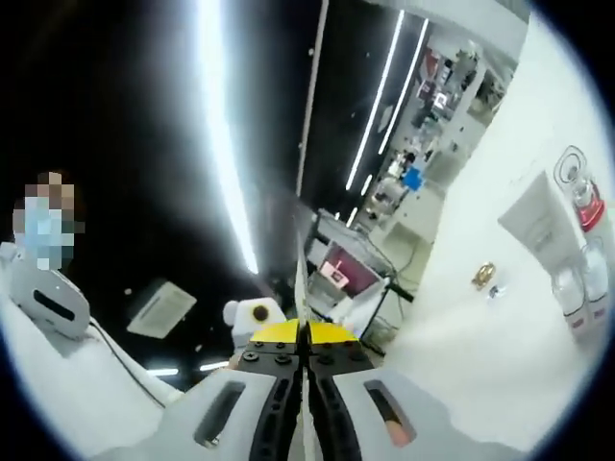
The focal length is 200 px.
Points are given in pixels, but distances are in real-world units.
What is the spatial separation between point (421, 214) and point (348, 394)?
2948 mm

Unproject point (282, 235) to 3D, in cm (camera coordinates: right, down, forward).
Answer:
(-9.2, 1.8, 84.2)

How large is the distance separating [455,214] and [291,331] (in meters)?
0.873

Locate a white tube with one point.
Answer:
(539,223)

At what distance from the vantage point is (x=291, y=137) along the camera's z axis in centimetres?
294.8

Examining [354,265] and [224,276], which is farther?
[224,276]

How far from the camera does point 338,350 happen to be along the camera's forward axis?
78 mm

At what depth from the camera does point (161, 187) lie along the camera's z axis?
5.858ft

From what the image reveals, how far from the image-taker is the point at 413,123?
4.069m

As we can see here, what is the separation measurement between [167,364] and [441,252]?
5.408m

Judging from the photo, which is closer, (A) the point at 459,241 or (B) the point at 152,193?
(A) the point at 459,241

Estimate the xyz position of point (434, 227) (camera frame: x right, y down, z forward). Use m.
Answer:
(1.846, -0.061, 2.458)

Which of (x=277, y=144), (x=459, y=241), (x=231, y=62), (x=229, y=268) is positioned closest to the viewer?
(x=459, y=241)

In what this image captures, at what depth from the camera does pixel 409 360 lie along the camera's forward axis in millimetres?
378

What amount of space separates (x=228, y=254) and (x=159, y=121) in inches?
91.74

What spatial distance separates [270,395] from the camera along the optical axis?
0.047 metres

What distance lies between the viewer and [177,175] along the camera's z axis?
6.102 ft

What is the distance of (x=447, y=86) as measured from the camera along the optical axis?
276.5 cm
